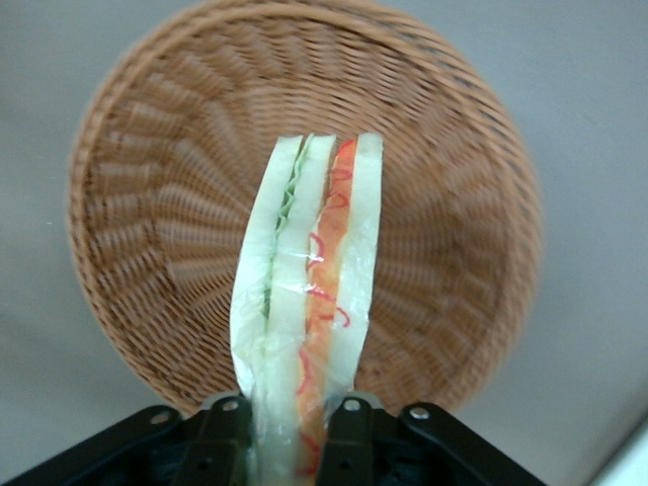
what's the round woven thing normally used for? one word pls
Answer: storage
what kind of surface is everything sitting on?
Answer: it's a plain, smooth grey surface.
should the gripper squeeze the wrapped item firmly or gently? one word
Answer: gently
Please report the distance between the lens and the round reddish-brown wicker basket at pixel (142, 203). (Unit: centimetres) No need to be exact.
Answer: 28
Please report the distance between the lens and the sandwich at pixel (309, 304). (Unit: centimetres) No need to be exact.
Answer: 13
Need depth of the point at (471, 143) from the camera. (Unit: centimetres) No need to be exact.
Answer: 22
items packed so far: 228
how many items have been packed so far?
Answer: 228 items
